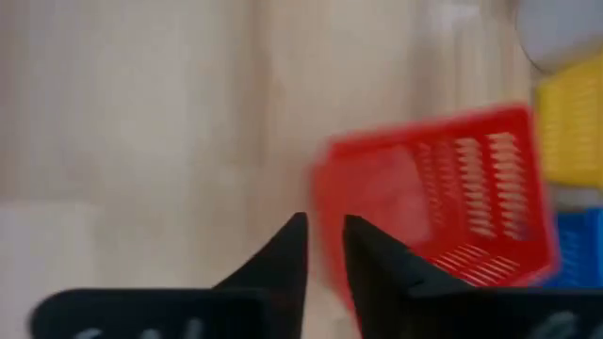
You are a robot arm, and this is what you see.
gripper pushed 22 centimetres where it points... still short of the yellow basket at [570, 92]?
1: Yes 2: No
2
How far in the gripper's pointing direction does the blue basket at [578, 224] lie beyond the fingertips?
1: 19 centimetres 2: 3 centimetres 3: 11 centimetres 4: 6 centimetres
3
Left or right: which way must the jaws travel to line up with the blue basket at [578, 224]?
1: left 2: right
2
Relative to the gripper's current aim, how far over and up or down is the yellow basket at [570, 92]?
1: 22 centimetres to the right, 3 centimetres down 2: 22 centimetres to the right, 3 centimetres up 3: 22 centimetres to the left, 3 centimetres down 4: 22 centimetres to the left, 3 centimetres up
2
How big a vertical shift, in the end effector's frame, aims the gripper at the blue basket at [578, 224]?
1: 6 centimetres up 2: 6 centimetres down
2
